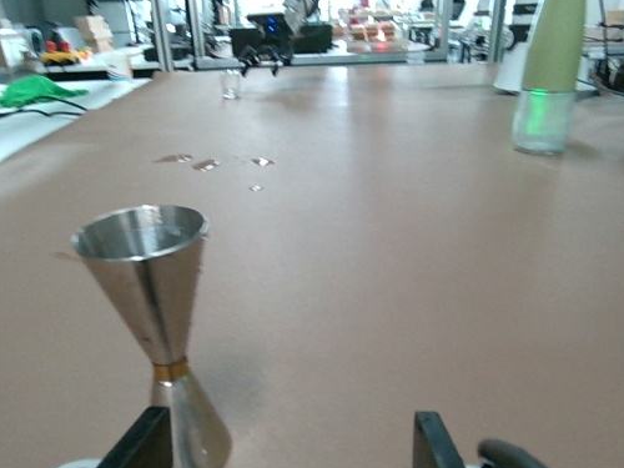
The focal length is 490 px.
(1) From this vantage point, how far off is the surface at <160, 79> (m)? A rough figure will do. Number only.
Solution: 1.60
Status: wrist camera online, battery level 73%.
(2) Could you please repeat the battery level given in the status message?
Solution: 73%
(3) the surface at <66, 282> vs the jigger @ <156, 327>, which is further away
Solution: surface at <66, 282>
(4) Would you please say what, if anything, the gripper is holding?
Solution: The gripper doesn't appear to be holding anything.
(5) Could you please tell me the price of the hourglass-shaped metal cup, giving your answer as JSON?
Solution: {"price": null, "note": "The price can't be told from the photo."}
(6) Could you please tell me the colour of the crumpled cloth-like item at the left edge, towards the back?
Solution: Bright green
